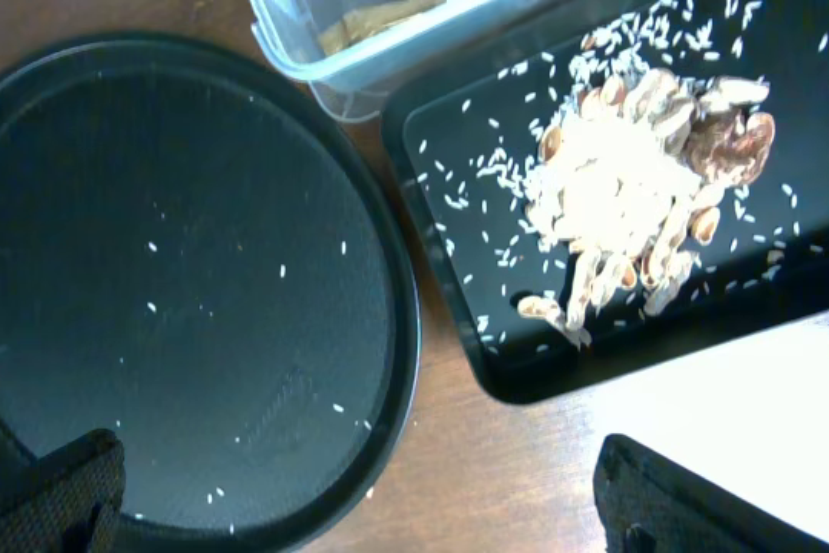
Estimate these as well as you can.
### Teleop check — nudging the hand 13 cm forward, would it still be short of the black rectangular tray seen at (530, 367)? (yes/no)
Yes.

### Looking at this frame, should the TCP go left to align with the black rectangular tray seen at (530, 367)? (yes/no)
No.

